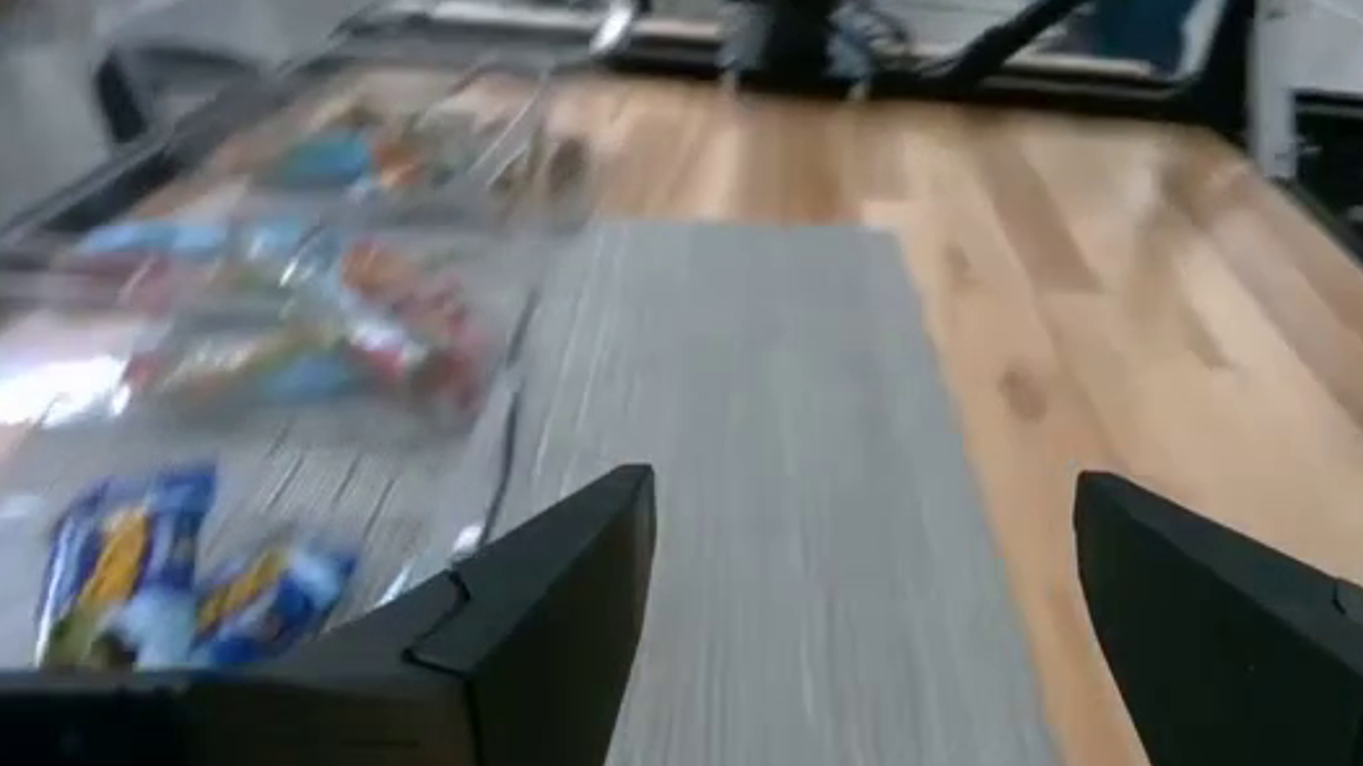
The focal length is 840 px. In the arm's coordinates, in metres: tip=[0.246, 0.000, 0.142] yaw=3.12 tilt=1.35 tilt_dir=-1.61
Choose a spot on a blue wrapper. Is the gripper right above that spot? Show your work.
Blue wrapper: pixel (118, 606)
Spot straight below the gripper: below the image
Gap right in the image ~ -0.179 m
Gap up in the image ~ 0.066 m
Image right, in the arm's axes = (cos(yaw), sin(yaw)) = (cos(3.12), sin(3.12)) = (-1.000, 0.022)
Image up, in the arm's axes = (-sin(yaw), cos(yaw)) = (-0.022, -1.000)
Move = gap right * image right + gap up * image up = -0.179 * (-1.000, 0.022) + 0.066 * (-0.022, -1.000) = (0.178, -0.070) m
Target = tip + move = (0.246, 0.000) + (0.178, -0.070) = (0.424, -0.070) m
Distance to move = sqrt(0.178**2 + (-0.070)**2) = 0.191 m
Lined up (within 0.02 m)? 0.191 >= 0.02, so no
